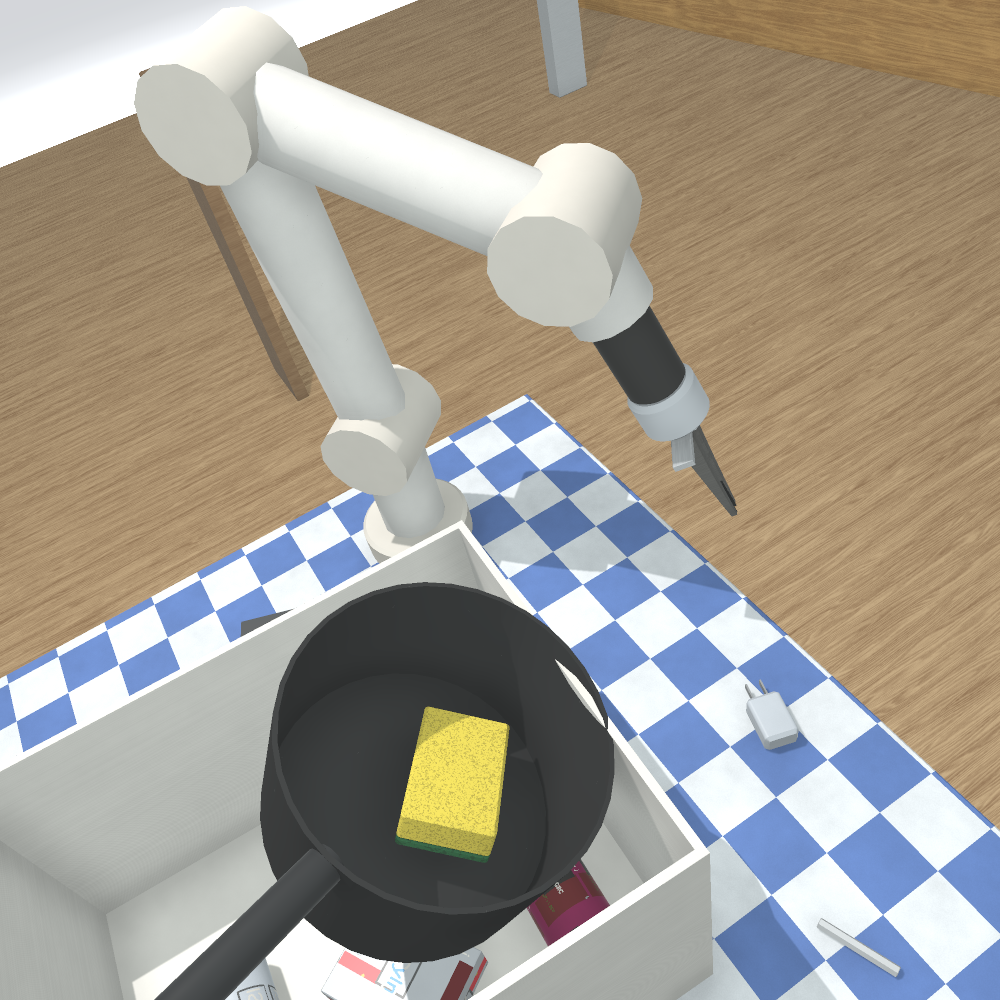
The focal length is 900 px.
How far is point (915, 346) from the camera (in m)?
2.221
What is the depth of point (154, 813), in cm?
70.5
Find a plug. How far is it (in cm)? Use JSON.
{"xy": [771, 719], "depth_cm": 74.4}
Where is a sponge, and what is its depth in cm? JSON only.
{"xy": [455, 785], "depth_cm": 56.4}
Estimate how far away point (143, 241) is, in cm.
334.5
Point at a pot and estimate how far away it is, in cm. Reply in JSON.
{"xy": [364, 769], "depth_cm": 60.3}
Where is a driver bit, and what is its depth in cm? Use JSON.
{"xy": [859, 947], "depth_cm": 63.2}
